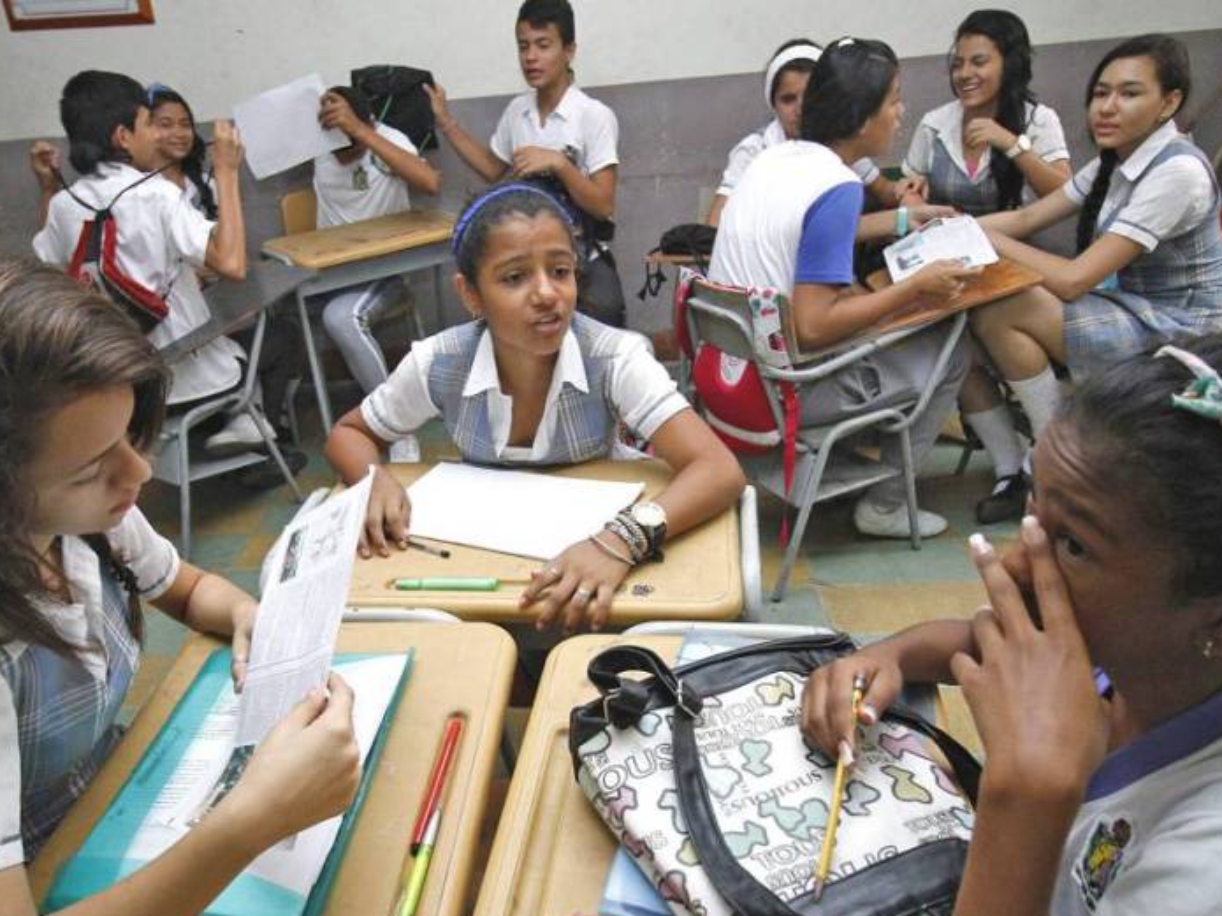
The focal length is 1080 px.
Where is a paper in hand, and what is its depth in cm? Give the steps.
Pixel: (301, 609)
Opposite edges: (252, 742), (371, 472)
Size in pixels = √((371 - 252)² + (742 - 472)²) = 295 px
True size ≈ 21.4 cm
Distance from the camera = focal length × true size / size in pixels = 1080 × 21.4 / 295 = 78.3 cm
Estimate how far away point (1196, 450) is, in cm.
57.3
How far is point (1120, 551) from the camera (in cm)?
60.0
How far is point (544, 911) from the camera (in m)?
0.686
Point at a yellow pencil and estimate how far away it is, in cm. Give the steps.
Pixel: (837, 790)
Opposite edges: (816, 899), (860, 674)
Size in pixels = √((860 - 816)² + (899 - 674)²) = 229 px
True size ≈ 14.6 cm
Distance from the camera = focal length × true size / size in pixels = 1080 × 14.6 / 229 = 68.9 cm
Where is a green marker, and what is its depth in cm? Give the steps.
Pixel: (458, 584)
Opposite edges: (392, 584), (528, 582)
Size in pixels = √((528 - 392)² + (584 - 582)²) = 136 px
True size ≈ 13.2 cm
Distance from the camera = focal length × true size / size in pixels = 1080 × 13.2 / 136 = 104.8 cm
